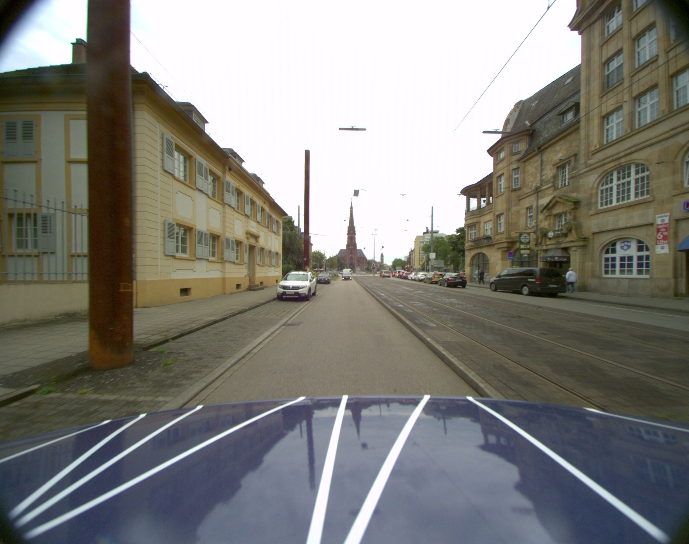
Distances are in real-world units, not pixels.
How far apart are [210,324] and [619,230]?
2237 cm

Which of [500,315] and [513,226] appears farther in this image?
[513,226]

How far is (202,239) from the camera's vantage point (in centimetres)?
1132

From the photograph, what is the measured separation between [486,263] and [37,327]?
33.0m

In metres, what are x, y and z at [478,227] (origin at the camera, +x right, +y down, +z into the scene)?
(16.42, -5.83, 30.06)

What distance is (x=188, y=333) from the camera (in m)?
6.13

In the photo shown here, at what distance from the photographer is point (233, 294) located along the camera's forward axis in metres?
14.2

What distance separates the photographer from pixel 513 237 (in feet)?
76.4

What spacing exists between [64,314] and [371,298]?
11949 mm

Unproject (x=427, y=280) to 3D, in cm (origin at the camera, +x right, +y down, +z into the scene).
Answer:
(1054, 68, 3114)

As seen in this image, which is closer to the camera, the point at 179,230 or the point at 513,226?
the point at 179,230

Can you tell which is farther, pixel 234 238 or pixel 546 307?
pixel 234 238

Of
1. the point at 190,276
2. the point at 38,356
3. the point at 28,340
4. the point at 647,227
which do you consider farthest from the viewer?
the point at 647,227

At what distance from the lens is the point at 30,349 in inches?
182

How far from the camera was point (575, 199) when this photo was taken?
1750 centimetres

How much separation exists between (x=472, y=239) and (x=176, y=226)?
31877 millimetres

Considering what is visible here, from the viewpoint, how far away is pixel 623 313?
9967 mm

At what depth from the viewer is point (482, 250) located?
2882 cm

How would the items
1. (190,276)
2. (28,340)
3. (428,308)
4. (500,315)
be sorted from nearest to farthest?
(28,340)
(500,315)
(428,308)
(190,276)

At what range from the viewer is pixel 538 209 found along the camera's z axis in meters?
20.7

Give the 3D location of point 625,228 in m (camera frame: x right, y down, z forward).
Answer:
(16.52, -2.75, 14.29)

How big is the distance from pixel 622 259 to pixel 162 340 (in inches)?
917

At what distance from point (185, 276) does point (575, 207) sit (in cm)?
2458
